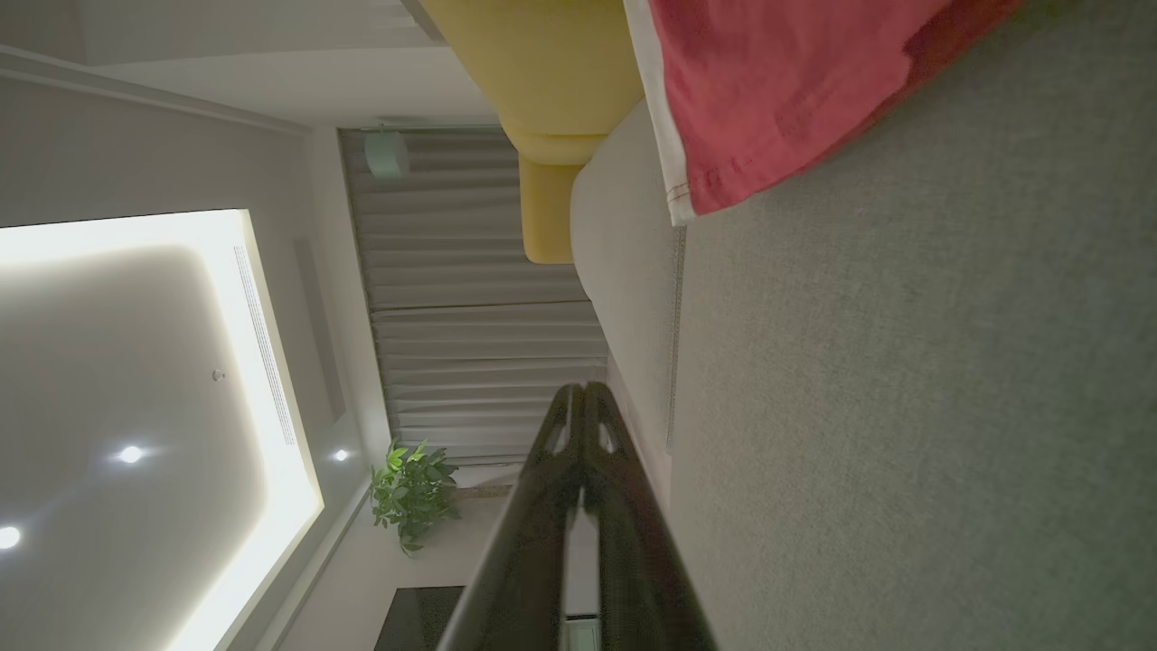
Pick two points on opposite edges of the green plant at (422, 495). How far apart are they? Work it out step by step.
Physical span ~ 59.6 cm
Endpoints: (372, 499), (453, 494)
Apparent span = sqrt((453 - 372)**2 + (499 - 494)**2) = 81 px
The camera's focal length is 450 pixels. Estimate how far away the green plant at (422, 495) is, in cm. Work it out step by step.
Depth = focal length * physical span / apparent span = 450 * 59.6 / 81 = 331.1 cm
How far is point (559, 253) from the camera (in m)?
2.859
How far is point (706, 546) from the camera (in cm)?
31.9
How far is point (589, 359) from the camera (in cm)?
399.8
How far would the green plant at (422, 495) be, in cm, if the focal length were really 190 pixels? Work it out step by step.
Depth = focal length * physical span / apparent span = 190 * 59.6 / 81 = 139.8 cm
